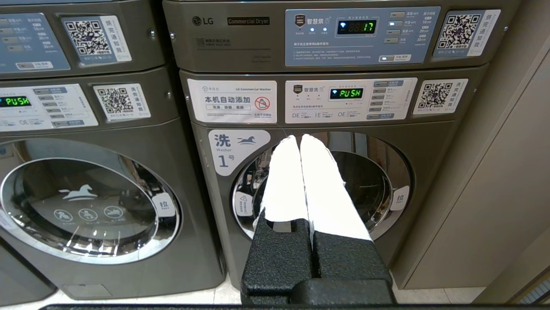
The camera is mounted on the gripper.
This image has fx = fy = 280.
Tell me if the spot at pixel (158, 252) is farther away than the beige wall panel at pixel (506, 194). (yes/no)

Yes

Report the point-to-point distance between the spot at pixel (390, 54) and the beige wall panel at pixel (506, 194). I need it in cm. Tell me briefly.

~64.4 cm

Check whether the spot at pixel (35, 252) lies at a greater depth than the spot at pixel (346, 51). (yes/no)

Yes

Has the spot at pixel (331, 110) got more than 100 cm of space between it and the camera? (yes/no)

No

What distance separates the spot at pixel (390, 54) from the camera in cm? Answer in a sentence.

I'd estimate 53.9 cm.

